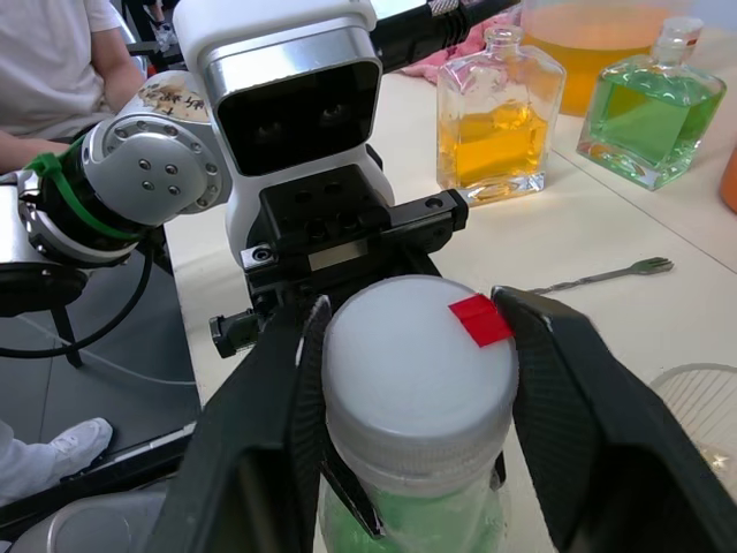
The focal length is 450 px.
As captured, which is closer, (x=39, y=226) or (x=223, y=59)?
(x=223, y=59)

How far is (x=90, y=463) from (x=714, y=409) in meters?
1.175

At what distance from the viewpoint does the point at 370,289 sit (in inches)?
3.87

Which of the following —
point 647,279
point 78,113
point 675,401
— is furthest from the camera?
point 78,113

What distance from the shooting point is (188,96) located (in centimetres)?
20.9

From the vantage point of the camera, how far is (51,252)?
0.243 meters

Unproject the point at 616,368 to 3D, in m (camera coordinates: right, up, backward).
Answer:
(0.036, -0.014, -0.065)

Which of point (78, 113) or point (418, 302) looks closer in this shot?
point (418, 302)

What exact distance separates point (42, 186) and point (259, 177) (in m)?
0.161

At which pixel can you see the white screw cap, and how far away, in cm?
(417, 358), 8.4 cm

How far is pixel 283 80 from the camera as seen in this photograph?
0.321ft

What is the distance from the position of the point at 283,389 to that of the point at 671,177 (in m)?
0.476

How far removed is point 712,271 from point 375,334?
1.194 ft

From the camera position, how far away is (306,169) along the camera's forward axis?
0.450 feet

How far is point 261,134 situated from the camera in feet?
0.372

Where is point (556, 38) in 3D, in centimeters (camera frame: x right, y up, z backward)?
(20.3, 25.3, -48.1)

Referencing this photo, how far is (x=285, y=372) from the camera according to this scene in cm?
6.7

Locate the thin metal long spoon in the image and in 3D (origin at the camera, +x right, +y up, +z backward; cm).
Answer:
(606, 273), at (18.4, 0.1, -34.8)

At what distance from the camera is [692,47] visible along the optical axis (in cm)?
36.2
